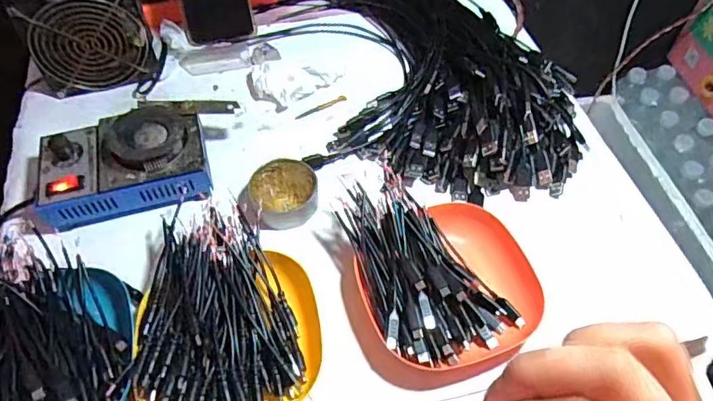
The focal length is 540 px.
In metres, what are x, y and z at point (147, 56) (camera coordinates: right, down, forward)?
(-0.233, -0.161, 0.598)

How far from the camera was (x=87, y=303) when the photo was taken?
1.434 feet

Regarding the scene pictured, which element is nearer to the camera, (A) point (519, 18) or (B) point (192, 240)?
(B) point (192, 240)

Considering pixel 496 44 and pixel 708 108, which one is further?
pixel 708 108

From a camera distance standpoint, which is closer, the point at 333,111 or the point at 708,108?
the point at 333,111

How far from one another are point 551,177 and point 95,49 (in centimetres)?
49.1

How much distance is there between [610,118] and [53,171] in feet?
2.875

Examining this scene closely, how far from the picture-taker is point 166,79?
0.617 metres

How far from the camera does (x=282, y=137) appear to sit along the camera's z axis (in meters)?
0.566

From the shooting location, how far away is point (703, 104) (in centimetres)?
96.7

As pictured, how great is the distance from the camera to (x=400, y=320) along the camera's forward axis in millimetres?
410

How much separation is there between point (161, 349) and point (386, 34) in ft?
1.469

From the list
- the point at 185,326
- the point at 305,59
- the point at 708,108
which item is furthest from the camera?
the point at 708,108

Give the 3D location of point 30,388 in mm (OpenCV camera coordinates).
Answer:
(-230, 133, 379)

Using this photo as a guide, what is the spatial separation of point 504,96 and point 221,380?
349 millimetres

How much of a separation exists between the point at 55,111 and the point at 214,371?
373 millimetres

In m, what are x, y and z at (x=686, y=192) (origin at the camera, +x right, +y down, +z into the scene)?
(0.543, -0.014, 0.884)

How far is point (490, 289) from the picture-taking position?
444mm

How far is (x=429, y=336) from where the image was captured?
40.7cm

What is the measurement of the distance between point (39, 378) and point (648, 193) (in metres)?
0.883

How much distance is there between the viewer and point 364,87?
0.608 meters

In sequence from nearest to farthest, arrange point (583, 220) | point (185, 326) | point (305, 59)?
point (185, 326) < point (583, 220) < point (305, 59)

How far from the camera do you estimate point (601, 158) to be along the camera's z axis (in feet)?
1.753
